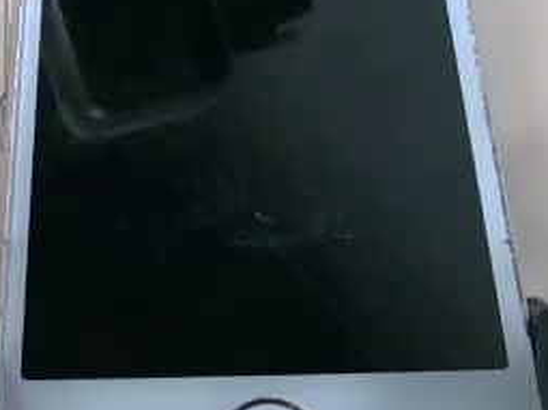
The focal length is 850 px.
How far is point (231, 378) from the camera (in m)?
0.09
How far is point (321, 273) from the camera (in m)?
0.09
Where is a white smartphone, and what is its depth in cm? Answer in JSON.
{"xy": [179, 370], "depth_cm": 8.5}
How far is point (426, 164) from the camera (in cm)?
9.5
